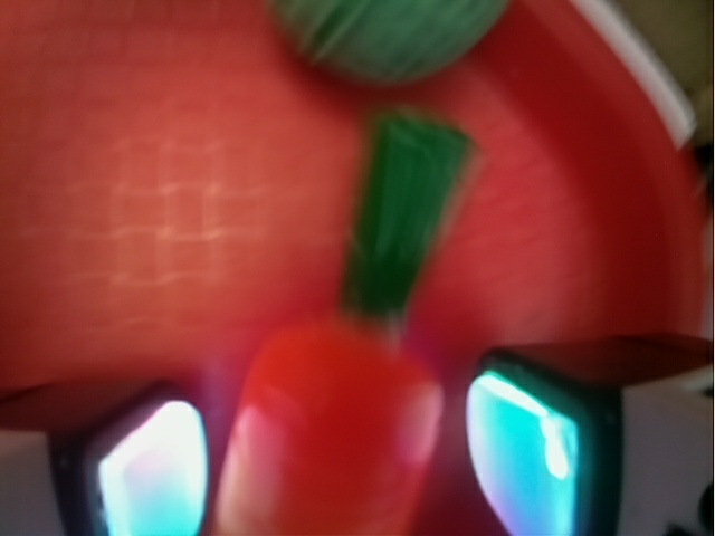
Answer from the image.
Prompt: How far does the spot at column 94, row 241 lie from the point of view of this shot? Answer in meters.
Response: 0.074

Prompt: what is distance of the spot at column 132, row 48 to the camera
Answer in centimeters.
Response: 7.5

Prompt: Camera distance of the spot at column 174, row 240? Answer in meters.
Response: 0.077

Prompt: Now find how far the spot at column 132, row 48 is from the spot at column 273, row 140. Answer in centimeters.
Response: 3.7

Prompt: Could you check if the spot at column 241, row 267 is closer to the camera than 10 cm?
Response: yes

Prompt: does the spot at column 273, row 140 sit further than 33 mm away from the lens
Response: yes

